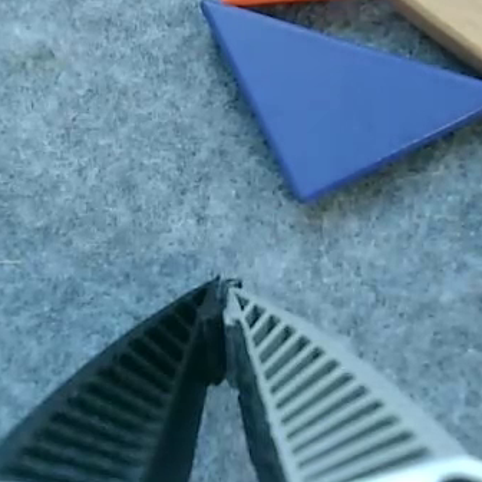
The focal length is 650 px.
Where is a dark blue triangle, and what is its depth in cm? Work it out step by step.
Position in the image: (355, 95)
Edges: (312, 198), (358, 44)
Apparent size = sqrt((358 - 312)^2 + (198 - 44)^2) = 161 px
Physical size ≈ 3.1 cm
Distance = focal length * physical size / apparent size = 650 * 3.1 / 161 = 12.5 cm
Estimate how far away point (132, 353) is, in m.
0.103
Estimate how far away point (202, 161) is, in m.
0.138
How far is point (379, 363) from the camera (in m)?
0.130
